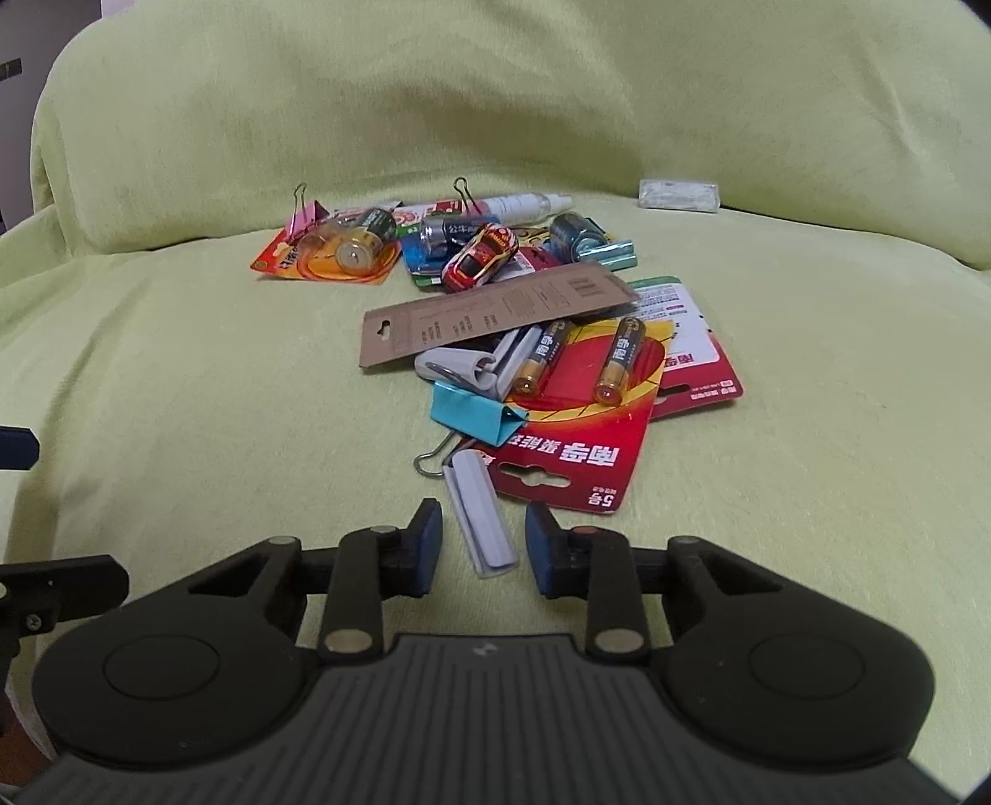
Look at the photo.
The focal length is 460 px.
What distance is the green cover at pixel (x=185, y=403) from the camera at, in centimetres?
The camera is 21.9 centimetres from the green cover at pixel (x=185, y=403).

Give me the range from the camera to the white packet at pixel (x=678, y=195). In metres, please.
The depth is 0.409 metres.

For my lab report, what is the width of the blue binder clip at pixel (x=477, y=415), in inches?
I'd estimate 0.7 inches.

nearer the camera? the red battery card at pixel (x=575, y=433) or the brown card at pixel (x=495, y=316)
It looks like the red battery card is nearer.

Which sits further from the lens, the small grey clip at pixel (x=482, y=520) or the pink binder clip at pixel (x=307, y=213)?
Farther: the pink binder clip

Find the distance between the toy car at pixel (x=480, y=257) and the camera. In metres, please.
It's about 0.297 metres away.

